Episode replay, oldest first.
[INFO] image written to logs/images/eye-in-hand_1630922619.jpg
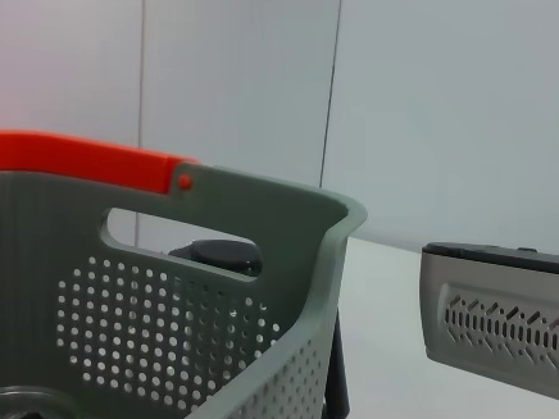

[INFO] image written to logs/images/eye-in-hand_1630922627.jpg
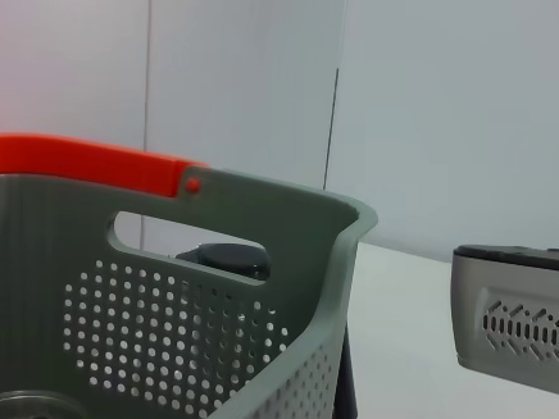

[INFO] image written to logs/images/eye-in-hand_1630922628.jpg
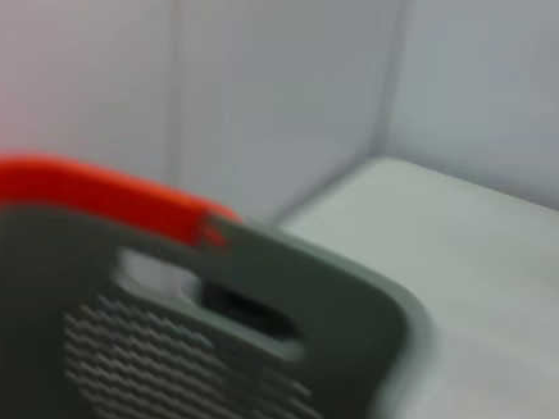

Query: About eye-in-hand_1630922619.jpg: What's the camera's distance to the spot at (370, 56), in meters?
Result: It's 0.938m away.
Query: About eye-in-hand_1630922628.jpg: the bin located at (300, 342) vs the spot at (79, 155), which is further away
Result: The spot at (79, 155) is further.
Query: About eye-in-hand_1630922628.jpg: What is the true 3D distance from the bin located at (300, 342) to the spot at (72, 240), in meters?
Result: They're about 0.129m apart.
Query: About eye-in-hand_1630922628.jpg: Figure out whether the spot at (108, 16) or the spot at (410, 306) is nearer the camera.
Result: It looks like the spot at (410, 306) is nearer.
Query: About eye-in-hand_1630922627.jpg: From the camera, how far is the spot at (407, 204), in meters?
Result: Somewhere near 0.952m.
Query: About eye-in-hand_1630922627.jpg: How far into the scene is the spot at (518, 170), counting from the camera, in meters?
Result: Close to 0.880m.
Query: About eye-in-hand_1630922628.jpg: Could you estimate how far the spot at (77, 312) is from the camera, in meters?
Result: Roughly 0.428m from the viewpoint.
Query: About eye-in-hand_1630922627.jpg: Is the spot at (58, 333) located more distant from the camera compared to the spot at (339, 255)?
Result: Yes.
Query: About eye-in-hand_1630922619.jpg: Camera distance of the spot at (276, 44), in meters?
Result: About 0.820m from the camera.
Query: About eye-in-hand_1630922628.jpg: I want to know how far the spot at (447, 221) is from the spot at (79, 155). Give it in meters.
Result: About 0.408m.
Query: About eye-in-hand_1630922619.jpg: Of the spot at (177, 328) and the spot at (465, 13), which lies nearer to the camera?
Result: Closer: the spot at (177, 328)
